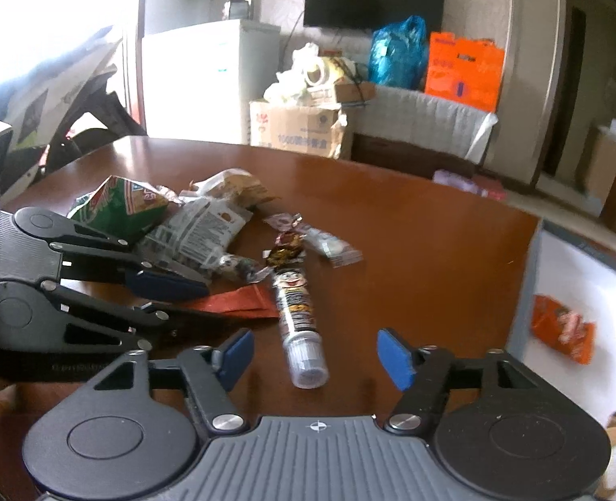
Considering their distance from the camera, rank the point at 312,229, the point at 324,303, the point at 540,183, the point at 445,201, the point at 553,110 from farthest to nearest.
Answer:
the point at 540,183 > the point at 553,110 > the point at 445,201 > the point at 312,229 > the point at 324,303

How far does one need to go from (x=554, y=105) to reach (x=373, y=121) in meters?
1.304

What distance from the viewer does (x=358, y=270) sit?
0.800 feet

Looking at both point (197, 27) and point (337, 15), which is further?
point (337, 15)

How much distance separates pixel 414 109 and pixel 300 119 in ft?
2.086

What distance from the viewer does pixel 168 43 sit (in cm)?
147.0

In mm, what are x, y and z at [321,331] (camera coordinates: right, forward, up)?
(8, 191, -53)

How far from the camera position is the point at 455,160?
4.947ft

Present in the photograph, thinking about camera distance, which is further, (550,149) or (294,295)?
(550,149)

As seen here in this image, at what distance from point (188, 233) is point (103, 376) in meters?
0.176

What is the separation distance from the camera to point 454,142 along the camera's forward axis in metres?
1.448

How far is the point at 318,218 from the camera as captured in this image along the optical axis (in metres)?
0.307

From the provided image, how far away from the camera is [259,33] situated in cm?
150.1

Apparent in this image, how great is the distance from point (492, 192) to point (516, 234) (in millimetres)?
1464

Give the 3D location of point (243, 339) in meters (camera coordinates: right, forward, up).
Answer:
(-0.025, 0.111, -0.034)

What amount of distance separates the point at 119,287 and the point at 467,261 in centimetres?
31.4

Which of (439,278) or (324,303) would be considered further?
(439,278)

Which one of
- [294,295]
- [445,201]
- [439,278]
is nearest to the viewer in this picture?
[294,295]

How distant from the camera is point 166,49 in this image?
150.5 centimetres

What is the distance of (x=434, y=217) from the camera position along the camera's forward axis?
0.327 meters

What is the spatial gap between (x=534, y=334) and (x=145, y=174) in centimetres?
51.3

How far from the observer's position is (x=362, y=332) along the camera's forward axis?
7.55 inches

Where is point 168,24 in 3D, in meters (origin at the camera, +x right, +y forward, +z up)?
(-1.124, 1.694, 1.808)
